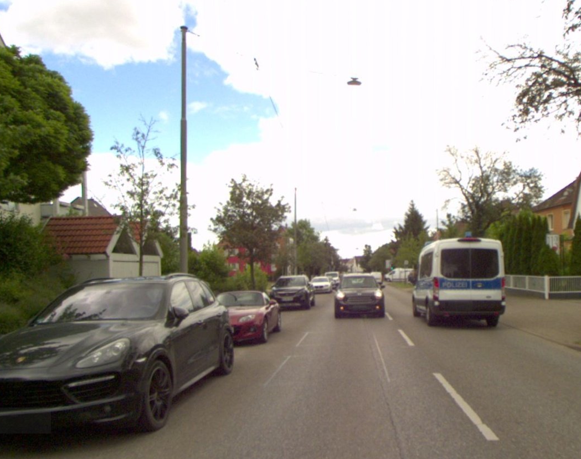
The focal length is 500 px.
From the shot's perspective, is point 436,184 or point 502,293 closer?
point 502,293

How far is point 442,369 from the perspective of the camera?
822 cm

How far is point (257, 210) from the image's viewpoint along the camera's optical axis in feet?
84.1

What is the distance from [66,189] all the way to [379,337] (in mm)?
11261

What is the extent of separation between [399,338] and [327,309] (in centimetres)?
1101

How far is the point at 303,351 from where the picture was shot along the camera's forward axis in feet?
35.6

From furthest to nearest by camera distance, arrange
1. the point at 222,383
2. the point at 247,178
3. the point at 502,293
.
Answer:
the point at 247,178, the point at 502,293, the point at 222,383

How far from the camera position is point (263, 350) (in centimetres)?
1138

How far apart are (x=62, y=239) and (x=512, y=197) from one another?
20.1 metres

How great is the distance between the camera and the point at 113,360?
4.90m

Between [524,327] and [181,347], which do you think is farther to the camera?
[524,327]

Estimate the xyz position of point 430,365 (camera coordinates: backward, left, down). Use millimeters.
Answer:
(-8601, -2526, 2424)

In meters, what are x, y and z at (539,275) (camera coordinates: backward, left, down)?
(-24.00, -12.57, 2.29)

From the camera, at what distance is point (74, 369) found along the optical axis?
4.75 meters

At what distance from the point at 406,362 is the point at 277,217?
1751 cm

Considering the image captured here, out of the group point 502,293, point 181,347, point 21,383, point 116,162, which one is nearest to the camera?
point 21,383

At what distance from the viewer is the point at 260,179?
87.8 feet

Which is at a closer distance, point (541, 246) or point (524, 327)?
point (524, 327)

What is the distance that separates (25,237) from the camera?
1600 cm

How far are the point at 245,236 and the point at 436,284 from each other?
46.3 feet

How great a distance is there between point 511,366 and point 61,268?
15371 mm

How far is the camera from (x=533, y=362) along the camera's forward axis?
8731 millimetres

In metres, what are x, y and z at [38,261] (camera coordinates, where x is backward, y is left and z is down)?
(-16.12, 7.51, 1.03)
